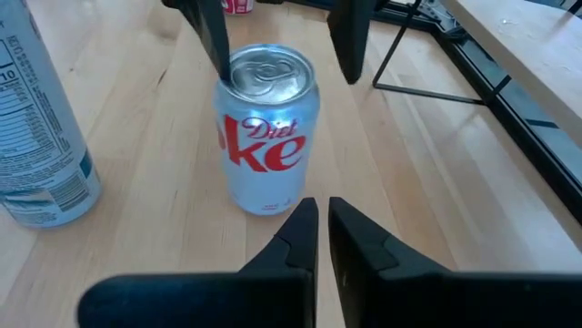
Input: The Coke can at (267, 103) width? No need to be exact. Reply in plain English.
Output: Around 58 millimetres across.
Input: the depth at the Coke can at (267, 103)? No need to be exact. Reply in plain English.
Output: Looks like 157 millimetres.
